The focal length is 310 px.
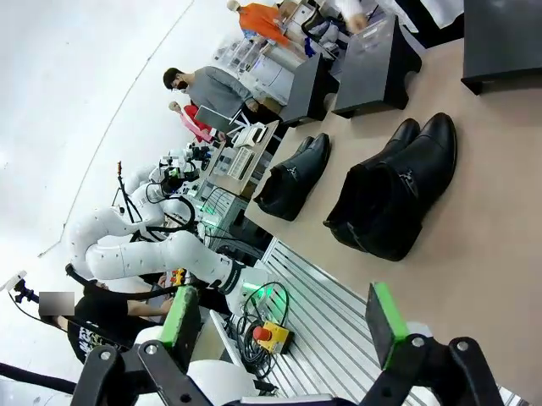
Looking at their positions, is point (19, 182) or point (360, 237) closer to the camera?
point (360, 237)

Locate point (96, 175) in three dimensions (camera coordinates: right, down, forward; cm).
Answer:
(-297.9, -57.4, 464.2)

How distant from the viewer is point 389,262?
47.3 cm

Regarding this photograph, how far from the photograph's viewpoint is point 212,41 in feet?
15.816

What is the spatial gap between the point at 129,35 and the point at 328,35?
3.418m

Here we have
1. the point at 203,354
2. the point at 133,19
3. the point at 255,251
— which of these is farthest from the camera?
the point at 133,19

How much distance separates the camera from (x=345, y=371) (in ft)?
1.941

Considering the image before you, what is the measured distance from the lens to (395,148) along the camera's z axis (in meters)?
0.508

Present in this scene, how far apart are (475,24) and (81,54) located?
5.767m

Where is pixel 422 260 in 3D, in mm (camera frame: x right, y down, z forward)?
(224, 76, 416)

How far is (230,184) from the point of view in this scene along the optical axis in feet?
7.835

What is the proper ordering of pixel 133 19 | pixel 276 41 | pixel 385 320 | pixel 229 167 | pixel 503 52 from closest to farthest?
pixel 385 320 → pixel 503 52 → pixel 229 167 → pixel 276 41 → pixel 133 19

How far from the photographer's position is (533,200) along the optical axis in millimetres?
283

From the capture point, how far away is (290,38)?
3876 millimetres

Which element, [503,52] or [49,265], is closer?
[503,52]

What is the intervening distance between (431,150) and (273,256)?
811mm

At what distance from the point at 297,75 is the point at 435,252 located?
0.933 meters

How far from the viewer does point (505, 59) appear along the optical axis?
1.030 feet

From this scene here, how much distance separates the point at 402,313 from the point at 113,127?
5.301 metres

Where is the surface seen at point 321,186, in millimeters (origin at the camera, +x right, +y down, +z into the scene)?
(131, -59, 796)

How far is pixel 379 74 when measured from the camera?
2.033 feet

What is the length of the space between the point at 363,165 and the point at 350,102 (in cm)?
29.6
